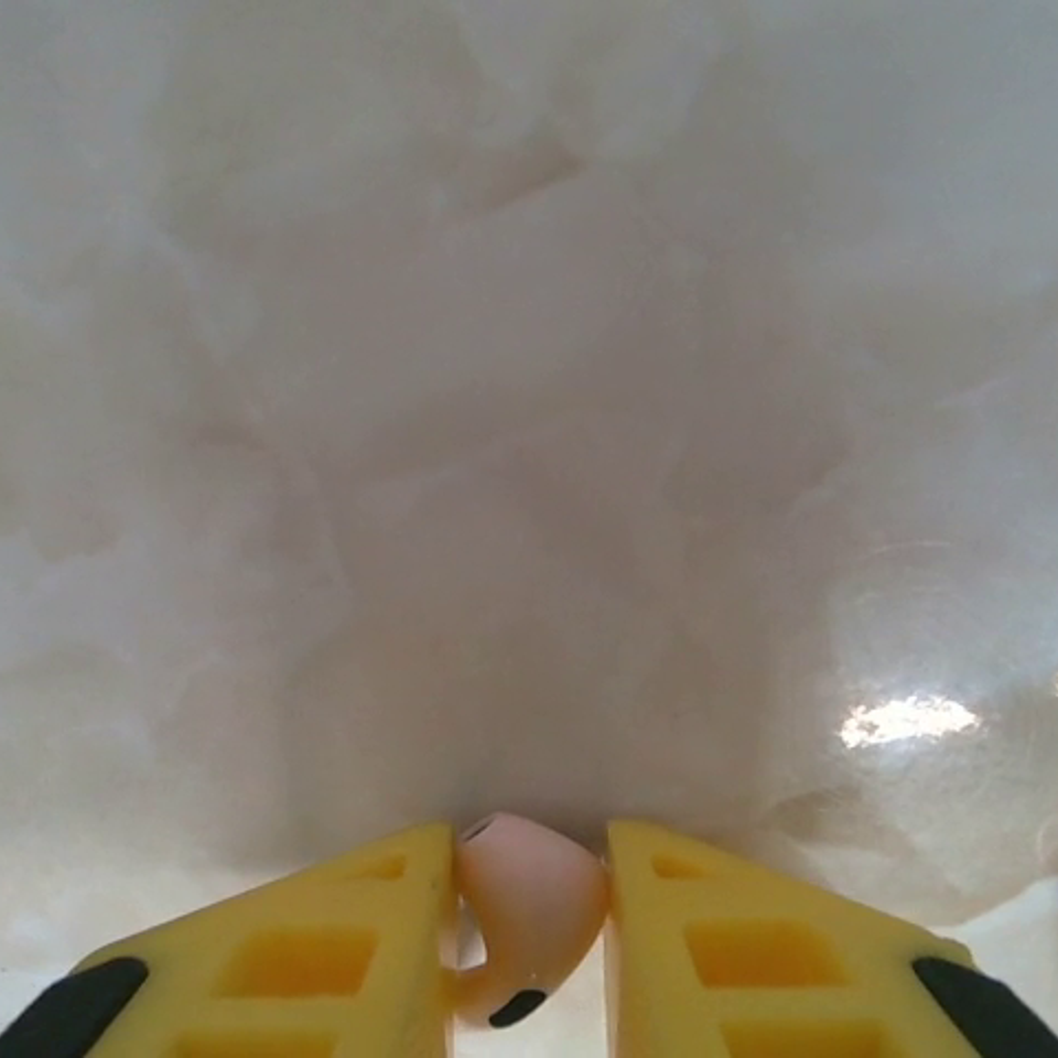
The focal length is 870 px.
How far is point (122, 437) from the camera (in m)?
0.083
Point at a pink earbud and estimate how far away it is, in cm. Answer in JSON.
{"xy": [534, 887], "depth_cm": 8.4}
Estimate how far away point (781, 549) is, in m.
0.081
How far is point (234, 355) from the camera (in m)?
0.079
